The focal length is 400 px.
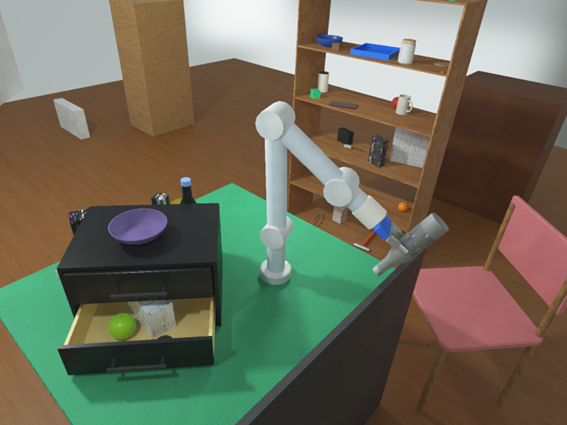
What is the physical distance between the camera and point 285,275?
4.300ft

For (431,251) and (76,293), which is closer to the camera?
(76,293)

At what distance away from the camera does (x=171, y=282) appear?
1042 millimetres

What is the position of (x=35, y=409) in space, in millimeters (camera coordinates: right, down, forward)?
(-1046, 834, 1706)

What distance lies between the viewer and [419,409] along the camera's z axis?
1740 mm

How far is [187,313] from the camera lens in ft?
3.890

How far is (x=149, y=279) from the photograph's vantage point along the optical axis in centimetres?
102.7

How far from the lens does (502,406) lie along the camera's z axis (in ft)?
5.914

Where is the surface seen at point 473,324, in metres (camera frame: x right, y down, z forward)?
(0.747, 0.443, 1.591)

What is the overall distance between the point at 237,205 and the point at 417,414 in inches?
47.23

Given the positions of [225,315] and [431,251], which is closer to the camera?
[225,315]

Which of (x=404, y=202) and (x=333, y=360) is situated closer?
(x=333, y=360)

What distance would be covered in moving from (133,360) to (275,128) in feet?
2.233

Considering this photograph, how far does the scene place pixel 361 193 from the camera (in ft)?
3.533

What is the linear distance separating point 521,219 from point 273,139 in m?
1.168

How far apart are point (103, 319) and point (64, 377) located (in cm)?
17.9

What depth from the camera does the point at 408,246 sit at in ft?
3.524
